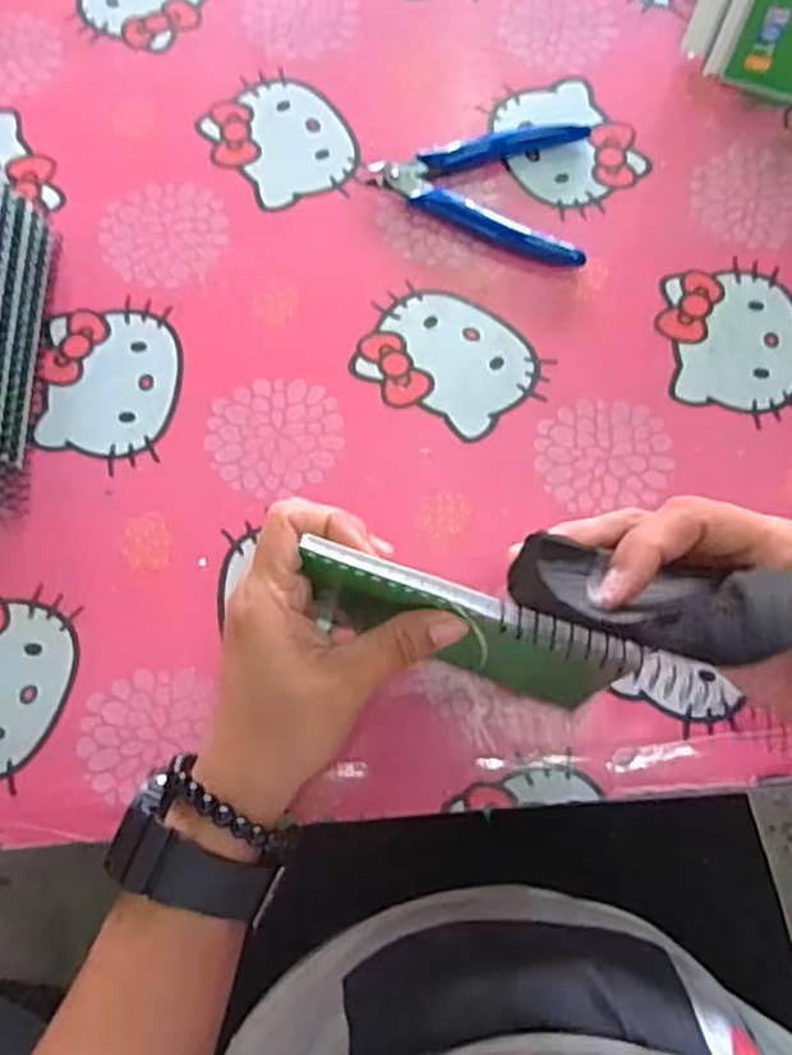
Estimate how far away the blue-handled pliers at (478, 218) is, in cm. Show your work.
Edges: (364, 169), (586, 261)
Real size parallel to the image plane ≈ 12.8 cm
Size in the image = √((586 - 364)² + (261 - 169)²) = 240 px
Focal length ≈ 770 px
Distance = focal length × real size / size in the image = 770 × 12.8 / 240 = 41.1 cm
